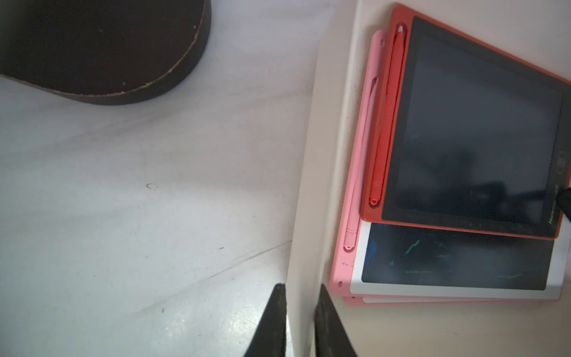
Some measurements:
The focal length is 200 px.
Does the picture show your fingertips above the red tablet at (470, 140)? no
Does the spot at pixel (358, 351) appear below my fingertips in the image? yes
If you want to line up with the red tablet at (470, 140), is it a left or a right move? right
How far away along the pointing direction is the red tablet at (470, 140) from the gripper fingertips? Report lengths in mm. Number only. 85
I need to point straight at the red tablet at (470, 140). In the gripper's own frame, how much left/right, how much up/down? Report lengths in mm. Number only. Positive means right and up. 133, 44
